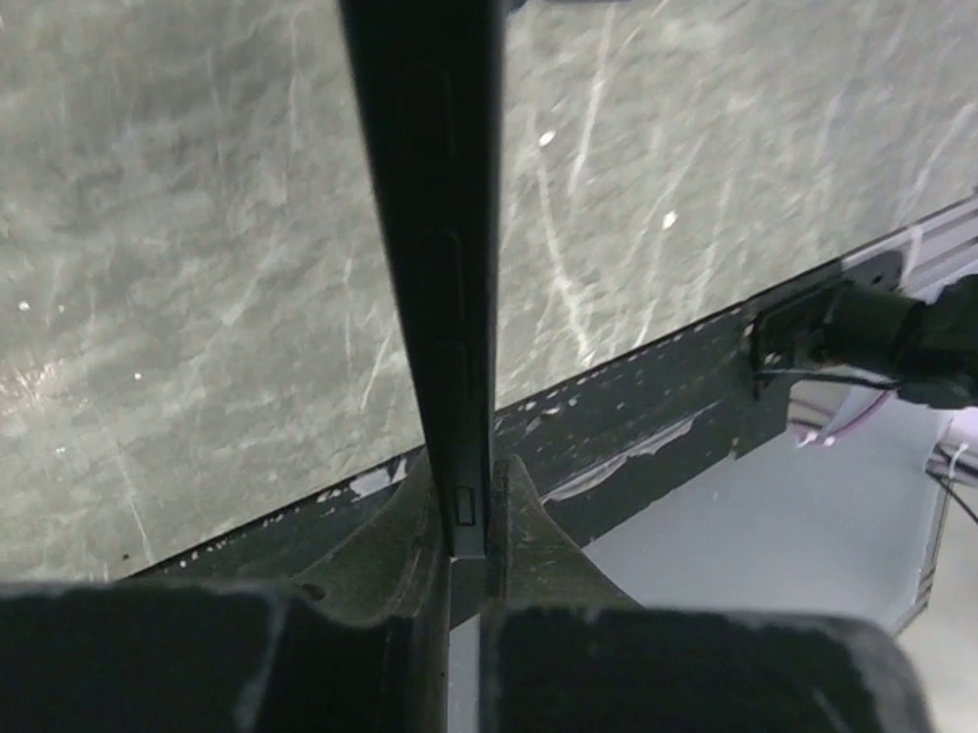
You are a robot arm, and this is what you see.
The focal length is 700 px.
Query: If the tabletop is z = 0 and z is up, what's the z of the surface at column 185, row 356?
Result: 0.0 inches.
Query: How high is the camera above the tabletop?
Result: 11.2 inches.
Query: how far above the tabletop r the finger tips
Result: 6.8 inches.
